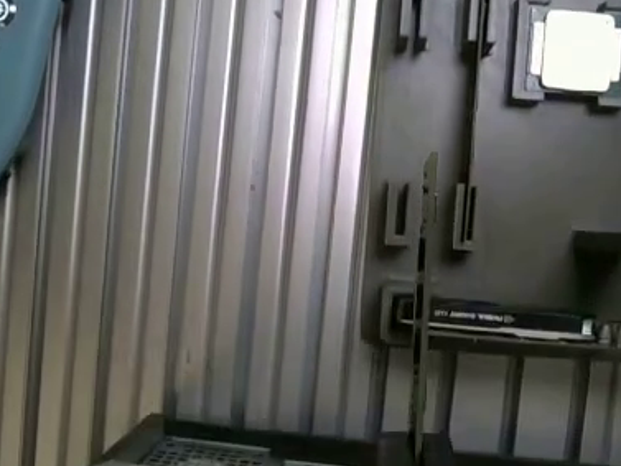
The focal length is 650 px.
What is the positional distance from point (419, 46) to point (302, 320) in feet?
0.545

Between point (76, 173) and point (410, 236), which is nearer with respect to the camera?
point (410, 236)

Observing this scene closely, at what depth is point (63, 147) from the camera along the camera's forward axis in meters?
0.383

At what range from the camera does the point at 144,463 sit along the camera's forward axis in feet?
1.072

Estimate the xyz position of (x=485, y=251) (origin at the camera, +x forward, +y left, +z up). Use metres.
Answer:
(0.359, -0.098, -0.010)

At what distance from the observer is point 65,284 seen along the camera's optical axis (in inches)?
15.02

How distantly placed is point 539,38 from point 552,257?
120 mm

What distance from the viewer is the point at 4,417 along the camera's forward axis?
0.382 metres

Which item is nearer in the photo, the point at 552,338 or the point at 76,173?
the point at 552,338

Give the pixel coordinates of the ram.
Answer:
[425,274]

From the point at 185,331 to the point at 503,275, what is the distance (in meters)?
0.184

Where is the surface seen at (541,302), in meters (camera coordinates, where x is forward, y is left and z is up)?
(0.357, -0.131, -0.039)

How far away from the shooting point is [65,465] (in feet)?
1.244

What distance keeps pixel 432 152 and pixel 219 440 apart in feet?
0.662

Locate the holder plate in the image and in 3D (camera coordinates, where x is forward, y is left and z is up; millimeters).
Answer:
(560,191), at (357, -141, 23)

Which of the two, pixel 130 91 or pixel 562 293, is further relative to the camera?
pixel 130 91

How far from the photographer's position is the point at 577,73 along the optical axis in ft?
1.130

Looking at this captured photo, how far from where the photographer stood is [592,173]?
0.356 metres

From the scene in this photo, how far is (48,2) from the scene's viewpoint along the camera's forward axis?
1.127ft
